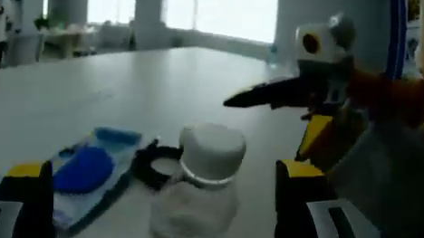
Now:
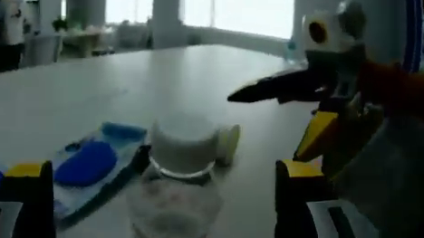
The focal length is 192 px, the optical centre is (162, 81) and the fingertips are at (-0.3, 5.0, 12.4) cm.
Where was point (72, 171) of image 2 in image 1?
[68, 178]
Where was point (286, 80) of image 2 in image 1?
[279, 87]
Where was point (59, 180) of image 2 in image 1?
[58, 187]
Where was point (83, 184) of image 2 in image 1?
[82, 190]
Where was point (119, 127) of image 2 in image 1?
[113, 131]
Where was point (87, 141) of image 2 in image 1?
[81, 147]
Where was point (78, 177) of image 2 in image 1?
[76, 184]
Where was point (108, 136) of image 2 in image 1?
[102, 141]
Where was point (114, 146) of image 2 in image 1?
[109, 151]
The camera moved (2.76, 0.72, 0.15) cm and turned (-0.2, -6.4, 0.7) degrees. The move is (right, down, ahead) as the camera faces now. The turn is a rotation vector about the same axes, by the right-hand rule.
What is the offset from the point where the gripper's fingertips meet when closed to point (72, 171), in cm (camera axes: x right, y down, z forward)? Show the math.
In image 1: (68, 178)
Lens distortion: significant, but it mostly cancels in the depth
Corrected for the turn = (68, 178) rotated by (0.2, 6.4, -0.7) degrees = (95, 174)
Parallax in x = 95 - 72 = 23 px
Pixels from centre = 95 - 162 = -67 px
Depth = (focal length * move right - pixels from centre * move ahead) / parallax = (192 * 2.76 - (-67) * 0.15) / 23 = (529.92 - (-10.05)) / 23 = 539.97 / 23 = 23.5 cm
Right of the camera ~ -13.1 cm
Down from the camera ~ 13.0 cm
From the fingertips = (right, down, depth) - fingertips = (-13.1, 13.0, 23.5) - (-0.3, 5.0, 12.4) = (-12.8, 8.0, 11.1) cm
If I closed now, would that point be between the fingertips? no
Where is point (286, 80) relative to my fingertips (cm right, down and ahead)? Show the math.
In image 1: (279, 87)
Lens distortion: significant, but it mostly cancels in the depth
Corrected for the turn = (279, 87) rotated by (0.2, 6.4, -0.7) degrees = (311, 85)
Parallax in x = 311 - 286 = 25 px
Pixels from centre = 311 - 162 = 149 px
Depth = (focal length * move right - pixels from centre * move ahead) / parallax = (192 * 2.76 - 149 * 0.15) / 25 = (529.92 - 22.35) / 25 = 507.57 / 25 = 20.3 cm
Right of the camera ~ 15.5 cm
Down from the camera ~ -0.1 cm
From the fingertips = (right, down, depth) - fingertips = (15.5, -0.1, 20.3) - (-0.3, 5.0, 12.4) = (15.8, -5.1, 7.9) cm
If I closed now, would that point be between the fingertips? no
